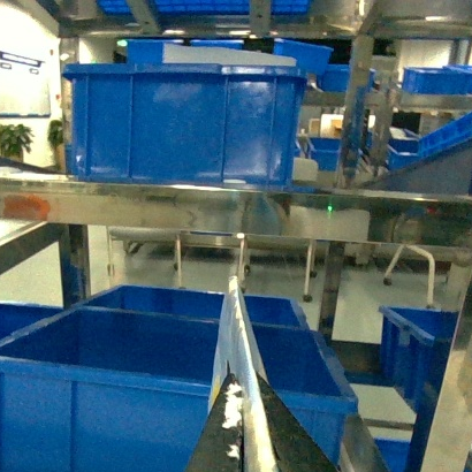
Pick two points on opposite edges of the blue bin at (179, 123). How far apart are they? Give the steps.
Physical span ≈ 32.7 cm
Opposite edges: (73, 121), (296, 126)
Span in the image = √((296 - 73)² + (126 - 121)²) = 223 px
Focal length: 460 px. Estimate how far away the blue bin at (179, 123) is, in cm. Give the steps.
Distance from the camera = focal length × physical span / span in the image = 460 × 32.7 / 223 = 67.5 cm
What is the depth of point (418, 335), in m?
0.895
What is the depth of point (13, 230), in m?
1.016
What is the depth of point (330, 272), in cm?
112.2
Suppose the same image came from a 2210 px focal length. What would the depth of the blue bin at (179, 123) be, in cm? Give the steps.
Distance from the camera = focal length × physical span / span in the image = 2210 × 32.7 / 223 = 324.1 cm
